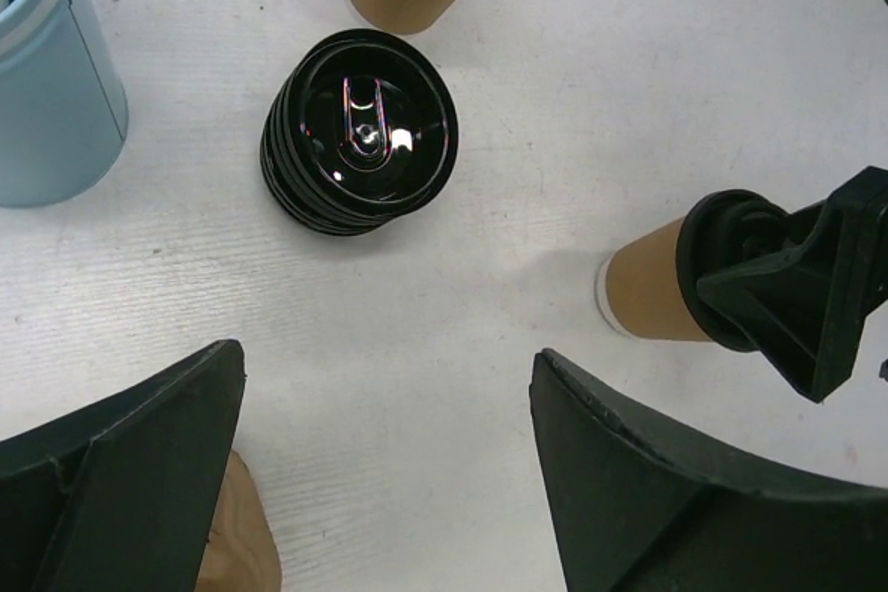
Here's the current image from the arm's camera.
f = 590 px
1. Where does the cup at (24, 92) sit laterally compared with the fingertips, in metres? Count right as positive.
-0.129
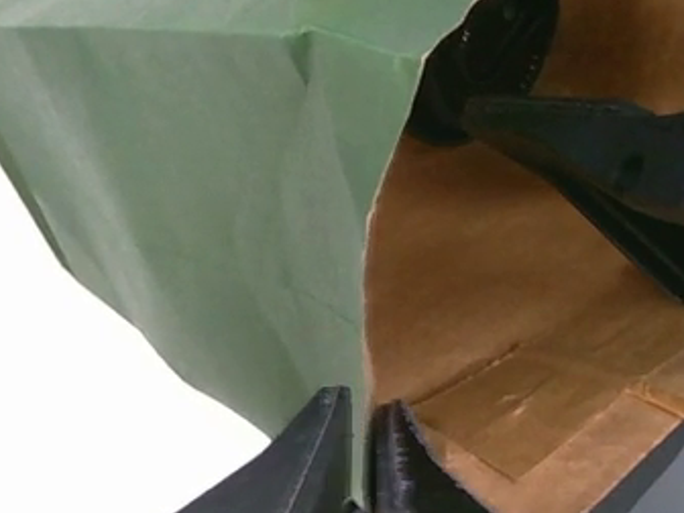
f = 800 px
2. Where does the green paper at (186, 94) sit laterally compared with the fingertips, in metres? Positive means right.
-0.032
